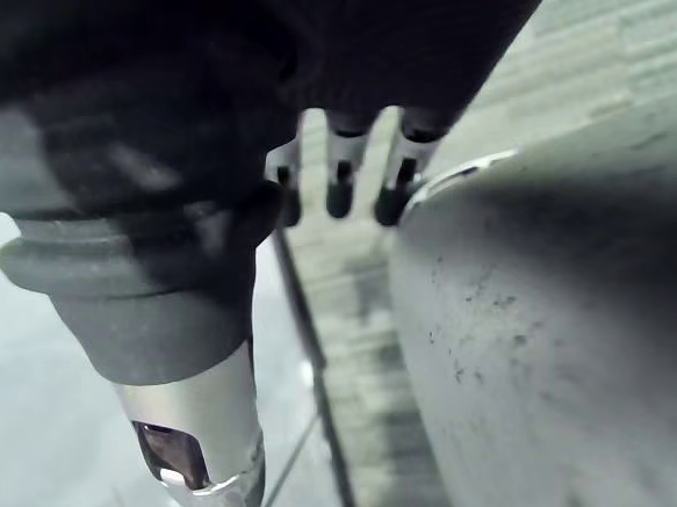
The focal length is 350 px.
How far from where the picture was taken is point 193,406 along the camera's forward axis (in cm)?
7.6

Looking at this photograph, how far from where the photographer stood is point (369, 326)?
64.5 centimetres

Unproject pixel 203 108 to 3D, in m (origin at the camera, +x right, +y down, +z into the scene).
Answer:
(-0.016, -0.017, 0.041)

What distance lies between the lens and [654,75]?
1.656ft

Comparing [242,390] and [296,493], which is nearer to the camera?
[242,390]

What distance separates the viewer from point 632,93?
1.686 feet

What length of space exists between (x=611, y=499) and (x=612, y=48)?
65.1 cm

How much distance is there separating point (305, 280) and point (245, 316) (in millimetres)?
584

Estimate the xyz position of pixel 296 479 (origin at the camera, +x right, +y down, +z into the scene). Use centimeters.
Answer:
(-6.4, 34.5, 52.5)

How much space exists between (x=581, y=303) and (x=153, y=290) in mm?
70

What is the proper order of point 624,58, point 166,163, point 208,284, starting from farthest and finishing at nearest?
point 624,58 → point 208,284 → point 166,163

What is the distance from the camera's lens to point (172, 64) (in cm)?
3.6

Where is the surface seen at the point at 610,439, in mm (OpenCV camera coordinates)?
(40, 28, 53)

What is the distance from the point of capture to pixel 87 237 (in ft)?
0.173

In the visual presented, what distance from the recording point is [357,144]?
0.496 ft

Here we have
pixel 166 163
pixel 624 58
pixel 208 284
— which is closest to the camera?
pixel 166 163

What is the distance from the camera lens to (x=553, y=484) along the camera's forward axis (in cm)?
7.8

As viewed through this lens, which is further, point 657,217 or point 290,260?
point 290,260

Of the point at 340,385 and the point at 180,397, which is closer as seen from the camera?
the point at 180,397

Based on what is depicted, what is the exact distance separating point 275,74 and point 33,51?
0.026m

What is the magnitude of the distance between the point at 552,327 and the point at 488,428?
0.036m

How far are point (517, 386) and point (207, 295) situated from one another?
0.255ft

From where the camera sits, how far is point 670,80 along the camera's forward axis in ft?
1.644
